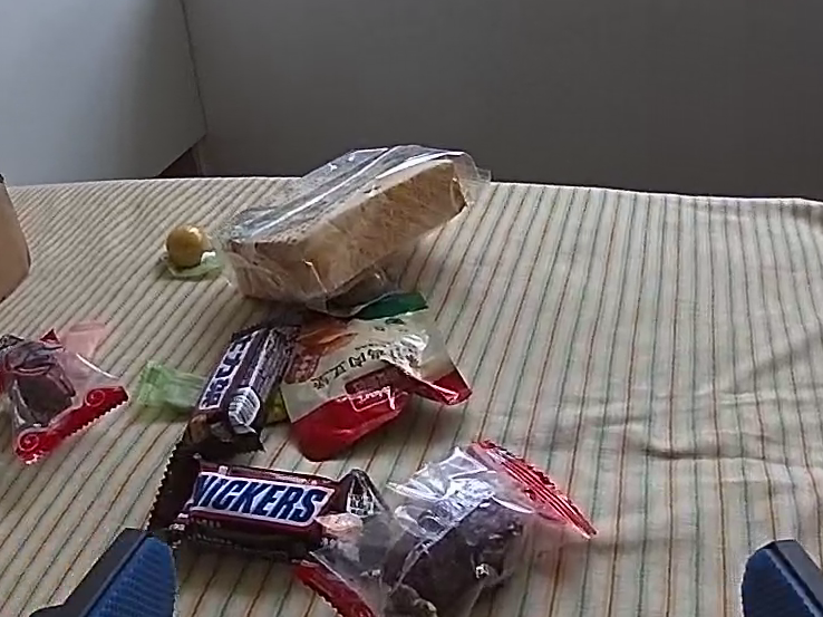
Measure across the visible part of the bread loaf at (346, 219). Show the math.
Physical span ≈ 12.7 cm
Endpoints: (237, 283), (460, 154)
Span in pixels = √((460 - 237)² + (283 - 154)²) = 258 px
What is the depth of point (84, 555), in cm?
21.7
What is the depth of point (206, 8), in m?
0.788
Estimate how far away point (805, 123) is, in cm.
73.6
